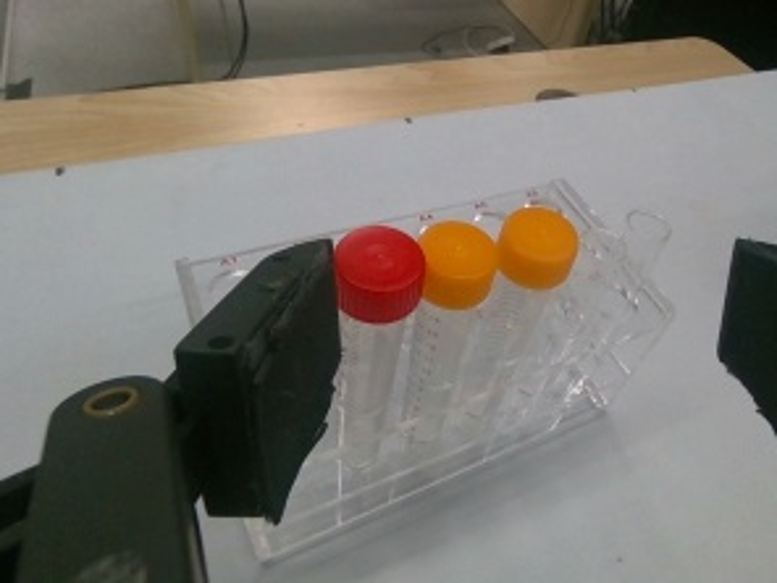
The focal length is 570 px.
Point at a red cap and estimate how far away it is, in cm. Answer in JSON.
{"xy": [376, 256], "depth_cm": 12.6}
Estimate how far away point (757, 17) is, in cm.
111.4
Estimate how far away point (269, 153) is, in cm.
33.6
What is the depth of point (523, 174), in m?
0.36
